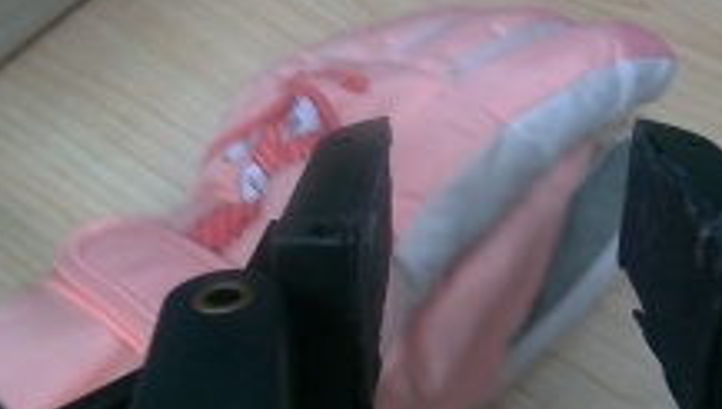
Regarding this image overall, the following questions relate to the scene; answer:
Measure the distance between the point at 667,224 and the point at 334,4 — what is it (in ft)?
0.797

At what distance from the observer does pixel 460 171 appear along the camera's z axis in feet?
0.492

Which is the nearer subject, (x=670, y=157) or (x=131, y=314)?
(x=670, y=157)

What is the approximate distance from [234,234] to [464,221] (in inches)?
1.94

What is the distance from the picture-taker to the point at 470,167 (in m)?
0.151

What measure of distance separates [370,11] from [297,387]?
0.812 feet

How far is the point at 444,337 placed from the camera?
159 mm

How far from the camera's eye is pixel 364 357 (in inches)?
3.09

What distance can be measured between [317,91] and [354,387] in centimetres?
10.4

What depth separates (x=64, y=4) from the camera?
0.999ft

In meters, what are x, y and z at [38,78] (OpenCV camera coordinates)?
(-0.126, -0.050, 0.295)

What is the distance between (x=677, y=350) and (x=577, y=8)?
243 millimetres

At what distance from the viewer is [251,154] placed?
0.562 feet

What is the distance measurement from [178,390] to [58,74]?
266 millimetres

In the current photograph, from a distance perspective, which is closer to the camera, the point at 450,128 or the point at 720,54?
the point at 450,128

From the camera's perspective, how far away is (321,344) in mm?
77

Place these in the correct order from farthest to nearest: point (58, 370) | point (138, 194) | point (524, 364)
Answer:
point (138, 194) → point (524, 364) → point (58, 370)

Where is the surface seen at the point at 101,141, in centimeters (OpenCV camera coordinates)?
(-9.5, -2.4, 27.7)

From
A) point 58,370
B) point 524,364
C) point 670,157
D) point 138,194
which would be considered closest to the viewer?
point 670,157

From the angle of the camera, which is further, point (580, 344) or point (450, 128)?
point (580, 344)

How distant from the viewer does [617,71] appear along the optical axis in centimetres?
16.2

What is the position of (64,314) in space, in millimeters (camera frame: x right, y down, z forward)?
(-54, 20, 140)

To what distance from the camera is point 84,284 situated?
0.467ft
